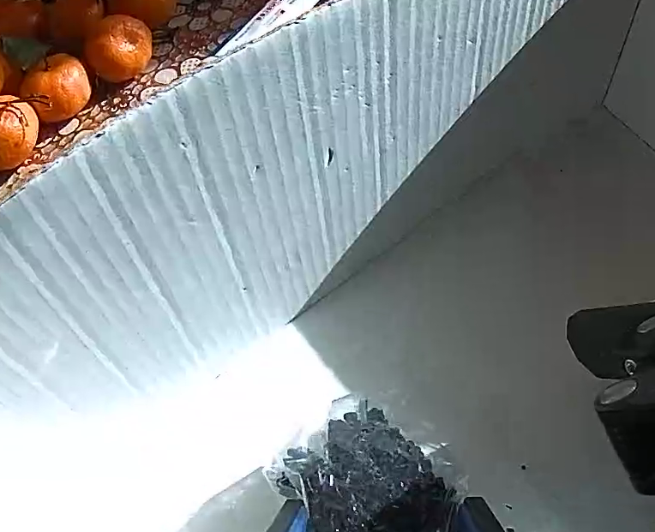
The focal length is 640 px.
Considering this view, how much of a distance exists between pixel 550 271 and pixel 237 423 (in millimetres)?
118

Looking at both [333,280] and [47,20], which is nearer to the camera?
[333,280]

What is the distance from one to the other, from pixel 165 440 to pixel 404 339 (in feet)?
0.268

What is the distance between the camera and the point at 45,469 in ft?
0.507

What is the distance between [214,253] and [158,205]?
2.7cm

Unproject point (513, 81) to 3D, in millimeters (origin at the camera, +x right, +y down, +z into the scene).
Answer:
(59, -61, 197)

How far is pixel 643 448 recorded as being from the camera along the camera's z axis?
0.088 metres

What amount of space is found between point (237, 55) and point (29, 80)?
0.605ft

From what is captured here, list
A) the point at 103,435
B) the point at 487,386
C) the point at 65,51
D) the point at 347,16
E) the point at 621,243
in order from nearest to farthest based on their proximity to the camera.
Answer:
1. the point at 347,16
2. the point at 103,435
3. the point at 487,386
4. the point at 621,243
5. the point at 65,51

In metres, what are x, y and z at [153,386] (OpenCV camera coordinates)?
(-0.050, 0.033, 0.175)

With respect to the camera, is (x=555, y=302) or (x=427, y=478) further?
(x=555, y=302)

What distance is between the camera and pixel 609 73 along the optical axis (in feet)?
0.775

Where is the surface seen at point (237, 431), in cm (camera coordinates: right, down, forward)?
(-2.8, 5.0, 19.1)

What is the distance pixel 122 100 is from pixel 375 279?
0.155 metres

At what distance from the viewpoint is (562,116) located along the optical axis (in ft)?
0.773

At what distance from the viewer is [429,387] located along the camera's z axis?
0.639ft

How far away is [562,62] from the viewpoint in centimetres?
20.7

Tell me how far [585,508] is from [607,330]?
0.066 m

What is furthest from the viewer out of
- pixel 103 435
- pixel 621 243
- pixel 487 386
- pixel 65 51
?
pixel 65 51

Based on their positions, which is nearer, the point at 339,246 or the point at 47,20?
the point at 339,246

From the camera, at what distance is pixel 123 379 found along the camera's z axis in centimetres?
16.4

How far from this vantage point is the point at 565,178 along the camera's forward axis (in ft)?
0.772

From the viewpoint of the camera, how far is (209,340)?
0.595 ft
